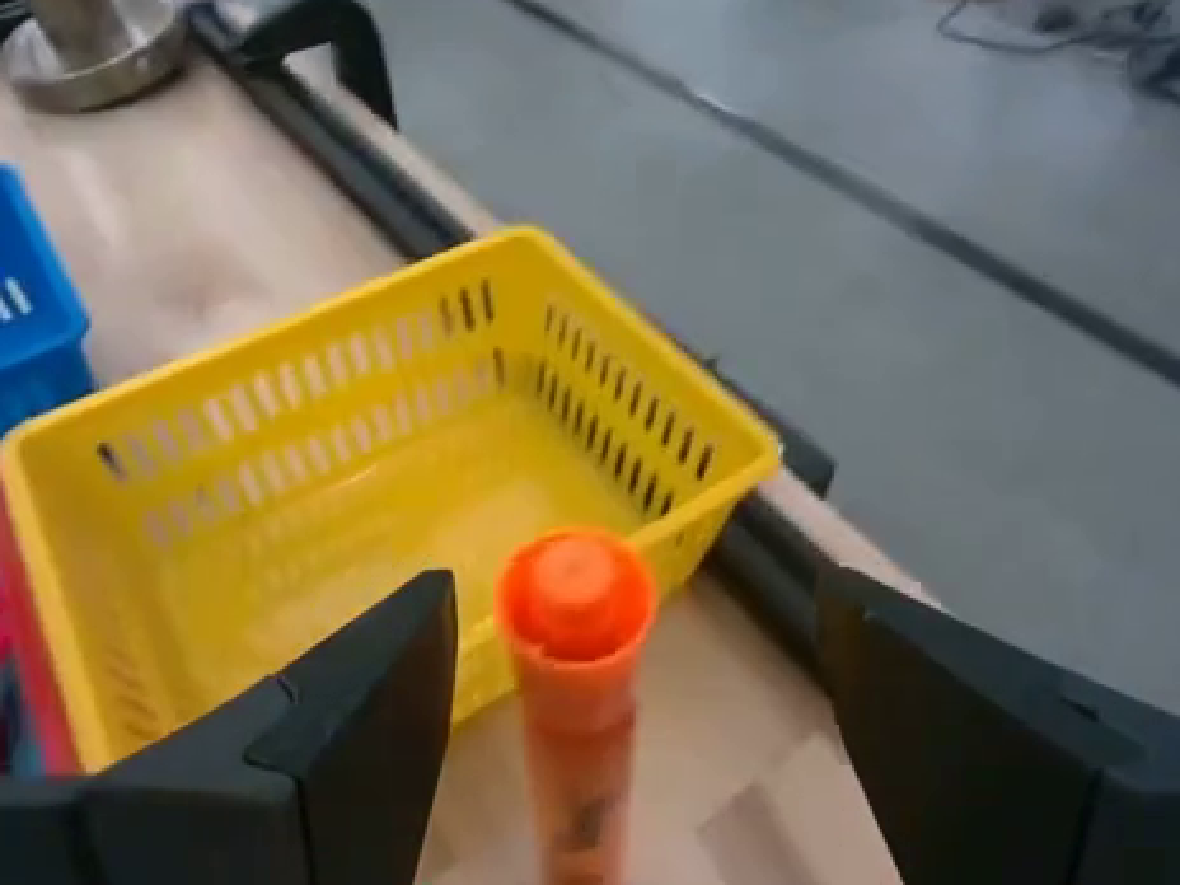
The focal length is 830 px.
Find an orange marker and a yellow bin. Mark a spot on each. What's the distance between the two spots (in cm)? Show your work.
Orange marker: at (573, 586), depth ≈ 9.2 cm
Yellow bin: at (466, 410), depth ≈ 26.5 cm
Offset across the image ≈ 4.2 cm
Depth offset = 26.5 - 9.2 = 17.3 cm
Straight-line distance = √(offset across the image² + depth offset²) = √(4.2² + 17.3²) = 17.8 cm
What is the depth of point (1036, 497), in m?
1.305
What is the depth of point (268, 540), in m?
0.238
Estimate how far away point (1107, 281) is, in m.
1.652
